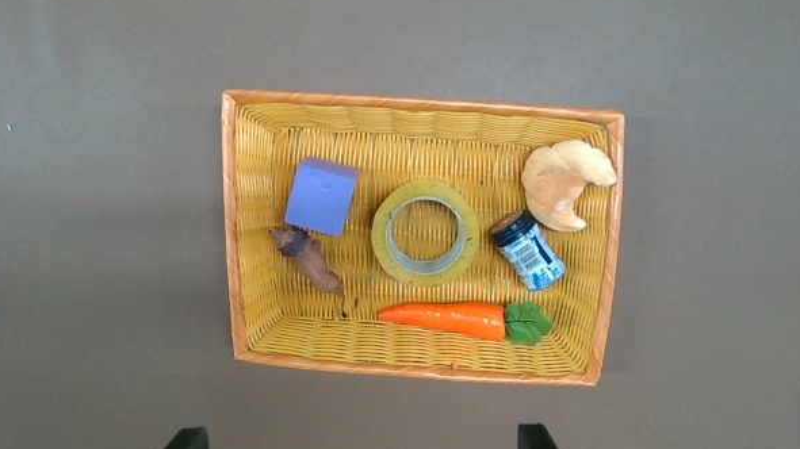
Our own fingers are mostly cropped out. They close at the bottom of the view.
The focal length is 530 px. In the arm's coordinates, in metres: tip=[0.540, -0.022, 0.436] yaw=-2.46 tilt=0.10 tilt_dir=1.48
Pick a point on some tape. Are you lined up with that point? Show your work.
Tape: at (424, 231)
Going straight down, the gripper lands at: (412, 225)
Gap right in the image ≈ 0.014 m
Gap up in the image ≈ -0.009 m
Image right, in the arm's axes = (cos(yaw), sin(yaw)) = (cos(-2.46), sin(-2.46)) = (-0.777, -0.630)
Image up, in the arm's axes = (-sin(yaw), cos(yaw)) = (0.630, -0.777)
Move = gap right · image right + gap up · image up = 0.014 · (-0.777, -0.630) + (-0.009) · (0.630, -0.777) = (-0.017, -0.002) m
New position = tip + move = (0.540, -0.022) + (-0.017, -0.002) = (0.523, -0.024) m
Distance to move = √((-0.017)² + (-0.002)²) = 0.017 m
Lined up (within 0.02 m)? 0.017 < 0.02, so yes
